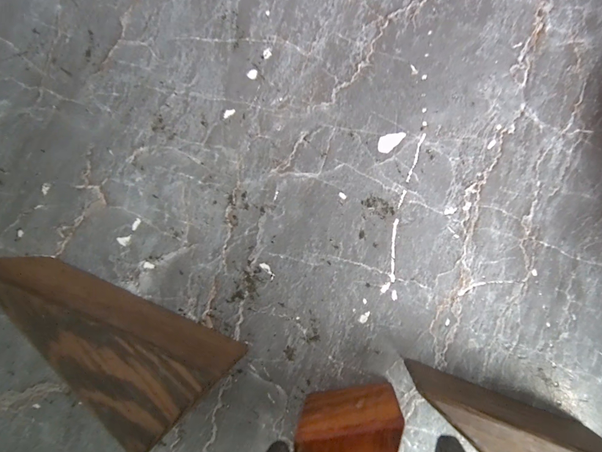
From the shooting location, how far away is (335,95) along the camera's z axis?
0.124 metres

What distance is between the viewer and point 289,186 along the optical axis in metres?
0.124

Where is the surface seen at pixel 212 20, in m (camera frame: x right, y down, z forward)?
(-0.025, -0.058, 0.130)

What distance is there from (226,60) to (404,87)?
54 mm

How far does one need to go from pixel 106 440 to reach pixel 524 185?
14.1 centimetres

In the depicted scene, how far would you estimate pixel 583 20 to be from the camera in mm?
116

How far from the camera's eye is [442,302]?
116 mm

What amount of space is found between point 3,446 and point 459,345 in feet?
0.437

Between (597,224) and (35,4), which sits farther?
(35,4)

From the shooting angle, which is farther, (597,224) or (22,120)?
(22,120)

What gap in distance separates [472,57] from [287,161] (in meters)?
0.064

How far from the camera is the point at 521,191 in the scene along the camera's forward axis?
115 millimetres

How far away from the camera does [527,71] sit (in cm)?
11.7

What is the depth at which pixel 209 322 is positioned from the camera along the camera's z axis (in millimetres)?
124

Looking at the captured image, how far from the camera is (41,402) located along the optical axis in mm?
128

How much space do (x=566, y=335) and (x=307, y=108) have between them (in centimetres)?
10.0

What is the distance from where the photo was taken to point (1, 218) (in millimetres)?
133

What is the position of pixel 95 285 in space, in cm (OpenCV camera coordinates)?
(-5.5, 1.5, 12.1)

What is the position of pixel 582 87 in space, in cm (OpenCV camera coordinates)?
(8.7, -4.0, 11.5)

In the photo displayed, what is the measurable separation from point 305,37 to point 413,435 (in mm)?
115
